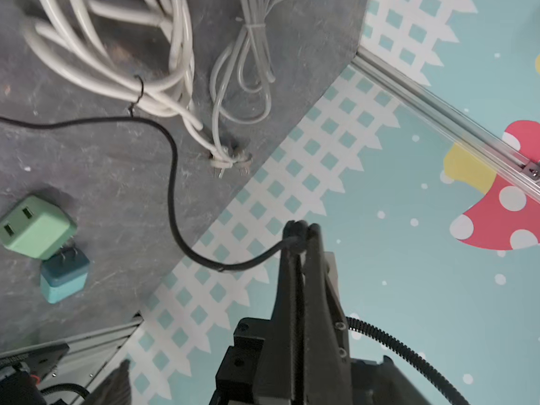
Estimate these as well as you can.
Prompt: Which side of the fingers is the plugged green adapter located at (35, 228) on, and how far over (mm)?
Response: Left: 174 mm

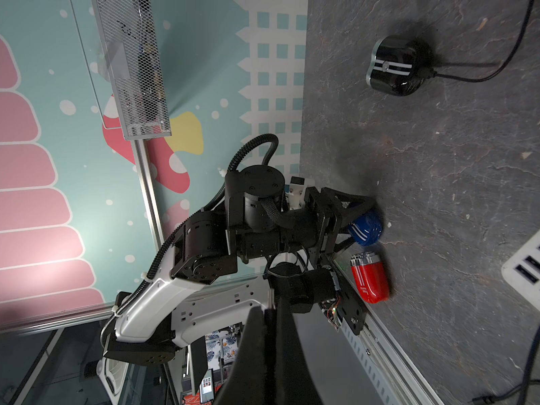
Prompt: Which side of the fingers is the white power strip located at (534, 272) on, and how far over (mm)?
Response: Right: 187 mm

